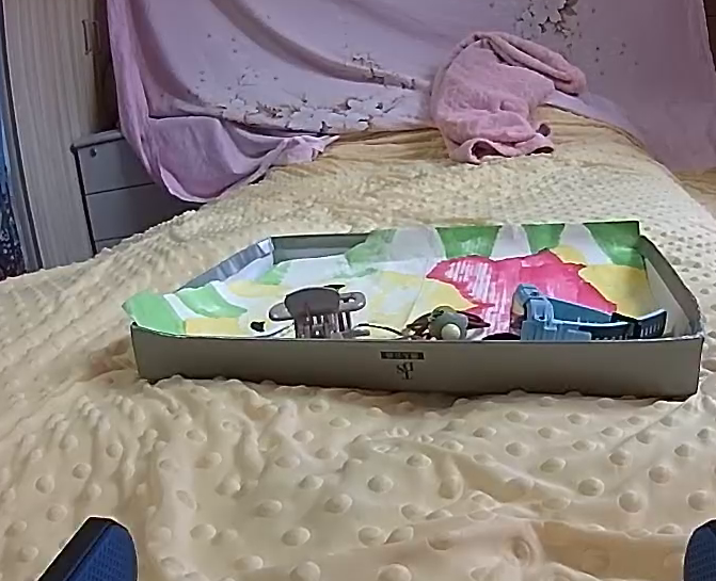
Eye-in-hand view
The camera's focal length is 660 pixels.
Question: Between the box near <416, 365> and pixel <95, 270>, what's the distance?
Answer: about 41.7 cm

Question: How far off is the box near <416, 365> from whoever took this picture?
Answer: about 35.0 cm

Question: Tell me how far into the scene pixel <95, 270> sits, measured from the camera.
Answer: about 63.3 cm

